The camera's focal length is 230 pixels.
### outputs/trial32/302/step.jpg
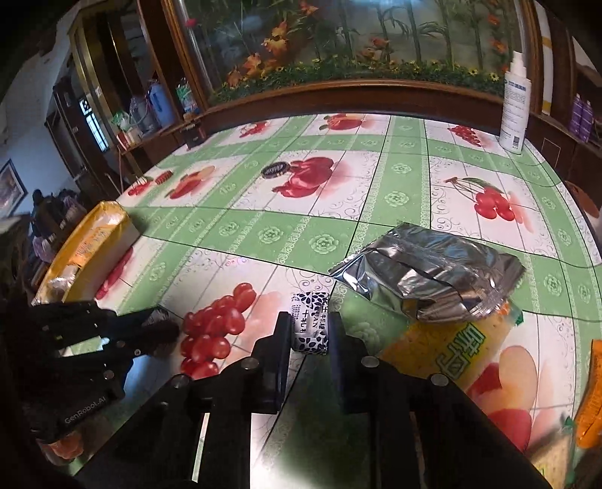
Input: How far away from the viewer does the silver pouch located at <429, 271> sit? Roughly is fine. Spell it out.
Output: Ten centimetres
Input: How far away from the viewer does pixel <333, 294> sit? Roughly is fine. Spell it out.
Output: Fifteen centimetres
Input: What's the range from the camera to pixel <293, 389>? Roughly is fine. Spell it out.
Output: Eleven centimetres
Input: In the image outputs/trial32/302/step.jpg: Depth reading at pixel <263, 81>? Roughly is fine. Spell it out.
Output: Ninety-three centimetres
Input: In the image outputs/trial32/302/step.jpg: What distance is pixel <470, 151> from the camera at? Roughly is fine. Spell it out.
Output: Twenty-four centimetres
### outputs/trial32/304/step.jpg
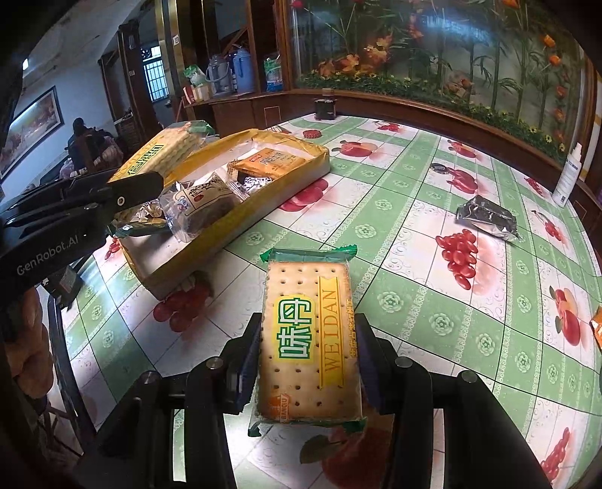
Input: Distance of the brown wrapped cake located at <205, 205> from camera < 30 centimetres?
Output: Yep
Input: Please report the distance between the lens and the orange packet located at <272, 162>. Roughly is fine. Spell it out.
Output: Twenty-nine centimetres
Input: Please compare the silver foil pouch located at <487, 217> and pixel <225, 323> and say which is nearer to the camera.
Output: Pixel <225, 323>
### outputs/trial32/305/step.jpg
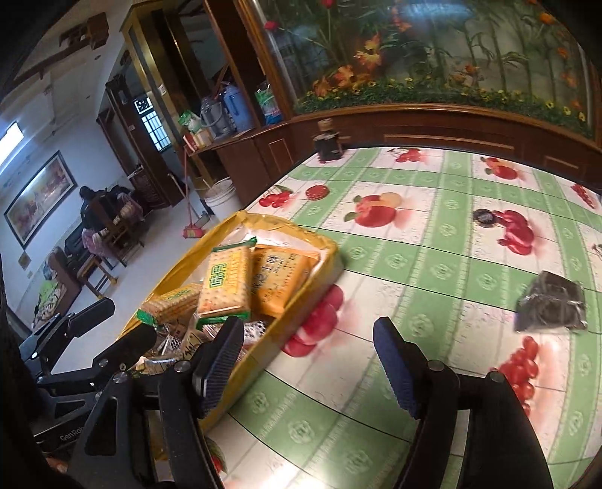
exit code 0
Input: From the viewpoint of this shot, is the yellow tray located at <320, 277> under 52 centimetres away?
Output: Yep
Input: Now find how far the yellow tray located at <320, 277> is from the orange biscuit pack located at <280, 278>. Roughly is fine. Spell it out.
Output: Four centimetres
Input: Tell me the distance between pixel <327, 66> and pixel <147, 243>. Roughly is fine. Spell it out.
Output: Two hundred eighty-six centimetres
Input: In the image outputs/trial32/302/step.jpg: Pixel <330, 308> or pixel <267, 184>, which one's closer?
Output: Pixel <330, 308>
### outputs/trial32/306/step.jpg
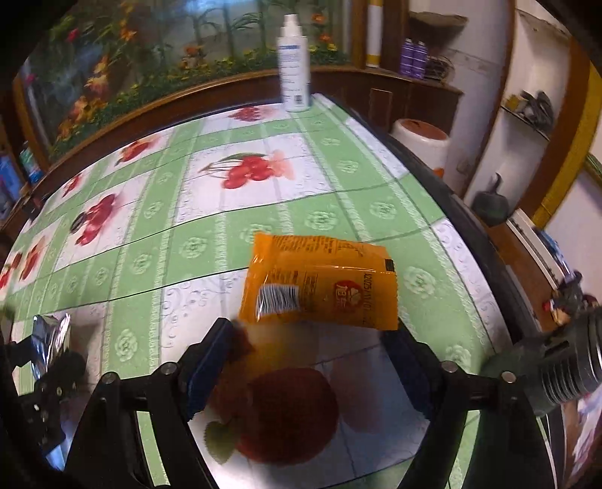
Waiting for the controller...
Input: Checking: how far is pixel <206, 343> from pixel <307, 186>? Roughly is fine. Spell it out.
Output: Fifteen centimetres
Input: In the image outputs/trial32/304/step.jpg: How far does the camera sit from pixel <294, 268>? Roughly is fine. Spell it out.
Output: Thirteen centimetres
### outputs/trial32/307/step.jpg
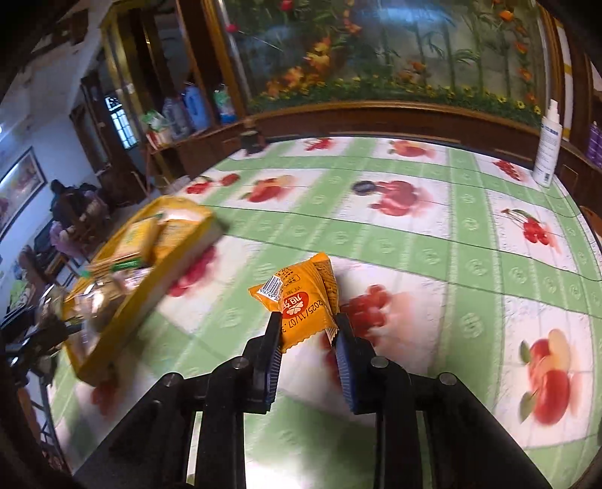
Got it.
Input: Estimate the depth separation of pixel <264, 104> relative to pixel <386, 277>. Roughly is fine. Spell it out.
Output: Ninety-five centimetres
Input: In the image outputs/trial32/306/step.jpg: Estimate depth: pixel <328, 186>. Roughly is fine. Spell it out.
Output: Nineteen centimetres
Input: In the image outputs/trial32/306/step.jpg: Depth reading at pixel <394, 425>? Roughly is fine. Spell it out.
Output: Nine centimetres
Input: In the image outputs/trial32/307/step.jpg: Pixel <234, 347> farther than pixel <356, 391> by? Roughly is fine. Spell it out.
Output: Twelve centimetres
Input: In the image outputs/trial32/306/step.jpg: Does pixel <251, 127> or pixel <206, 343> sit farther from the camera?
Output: Pixel <251, 127>
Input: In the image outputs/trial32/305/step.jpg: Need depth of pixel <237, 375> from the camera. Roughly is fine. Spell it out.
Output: Seventeen centimetres
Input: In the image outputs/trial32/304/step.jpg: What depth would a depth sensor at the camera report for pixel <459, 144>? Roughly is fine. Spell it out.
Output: Forty-three centimetres
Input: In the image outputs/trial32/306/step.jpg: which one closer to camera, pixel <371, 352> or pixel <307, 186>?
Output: Pixel <371, 352>
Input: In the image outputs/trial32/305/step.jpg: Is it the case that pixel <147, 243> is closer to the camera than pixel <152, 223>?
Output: Yep
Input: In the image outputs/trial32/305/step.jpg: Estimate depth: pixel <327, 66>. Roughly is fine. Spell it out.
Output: Ninety centimetres
